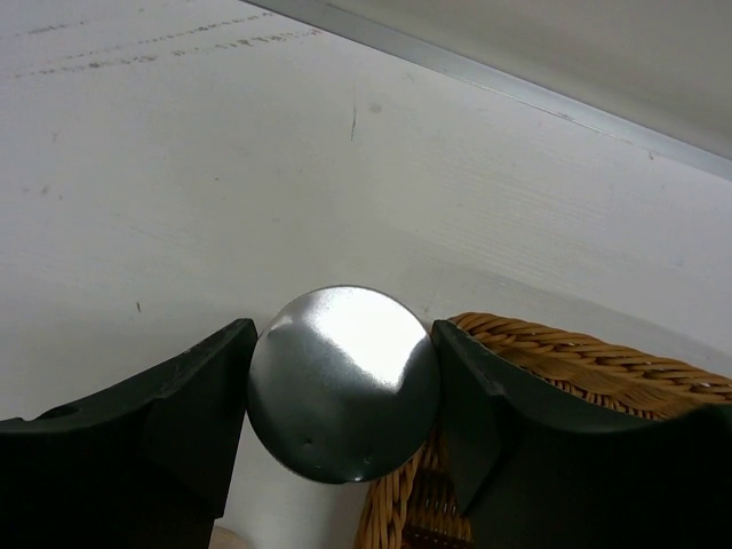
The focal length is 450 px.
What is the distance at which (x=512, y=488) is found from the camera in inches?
2.80

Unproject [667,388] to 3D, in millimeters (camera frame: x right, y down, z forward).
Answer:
(169, 58, 240)

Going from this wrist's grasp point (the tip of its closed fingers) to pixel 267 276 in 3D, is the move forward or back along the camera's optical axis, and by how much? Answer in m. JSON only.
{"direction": "forward", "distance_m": 0.130}

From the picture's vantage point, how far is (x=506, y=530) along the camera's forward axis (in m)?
0.078

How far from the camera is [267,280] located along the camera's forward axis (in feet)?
0.916

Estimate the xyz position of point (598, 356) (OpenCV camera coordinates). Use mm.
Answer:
(129, 40, 236)

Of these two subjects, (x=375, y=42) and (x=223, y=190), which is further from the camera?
(x=375, y=42)

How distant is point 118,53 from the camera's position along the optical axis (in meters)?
0.294

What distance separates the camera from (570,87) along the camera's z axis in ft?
1.104

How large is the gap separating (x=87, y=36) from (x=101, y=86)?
1.51 inches

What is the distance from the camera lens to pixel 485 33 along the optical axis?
0.321 meters

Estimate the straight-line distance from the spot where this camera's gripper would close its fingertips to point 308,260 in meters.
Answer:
0.141

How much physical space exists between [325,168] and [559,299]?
182 mm

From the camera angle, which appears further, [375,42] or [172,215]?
[375,42]

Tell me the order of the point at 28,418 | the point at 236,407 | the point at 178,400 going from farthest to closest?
the point at 28,418 → the point at 236,407 → the point at 178,400

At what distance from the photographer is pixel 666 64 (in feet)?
0.983

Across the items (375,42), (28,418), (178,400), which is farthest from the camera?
(375,42)

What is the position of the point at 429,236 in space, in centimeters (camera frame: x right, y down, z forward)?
(4.8, -3.0, 29.9)

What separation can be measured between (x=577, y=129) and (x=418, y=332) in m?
0.277

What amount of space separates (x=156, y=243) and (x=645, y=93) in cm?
36.3

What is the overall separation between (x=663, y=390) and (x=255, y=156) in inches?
11.02

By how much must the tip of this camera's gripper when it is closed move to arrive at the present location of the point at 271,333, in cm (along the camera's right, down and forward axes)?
(-2.1, -0.1, -1.7)

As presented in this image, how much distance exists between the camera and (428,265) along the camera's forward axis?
0.969 feet

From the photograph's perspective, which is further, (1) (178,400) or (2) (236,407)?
(2) (236,407)

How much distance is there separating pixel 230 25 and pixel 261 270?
0.580ft

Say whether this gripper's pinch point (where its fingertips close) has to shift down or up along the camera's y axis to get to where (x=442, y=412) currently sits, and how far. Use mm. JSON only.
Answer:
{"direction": "down", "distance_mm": 22}

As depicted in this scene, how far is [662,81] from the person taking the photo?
31.3cm
